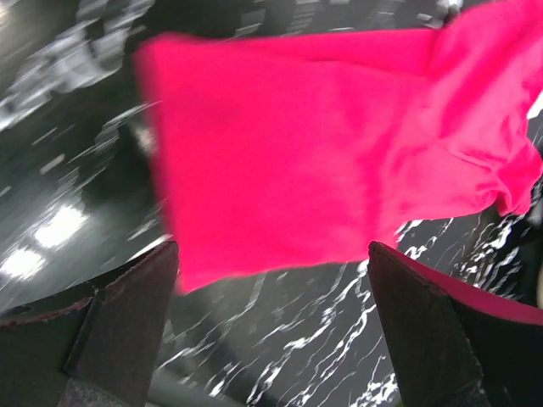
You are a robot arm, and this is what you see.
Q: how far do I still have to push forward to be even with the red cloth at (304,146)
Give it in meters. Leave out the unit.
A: 0.098
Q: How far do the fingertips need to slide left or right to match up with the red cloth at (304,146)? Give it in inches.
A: right: 0.9
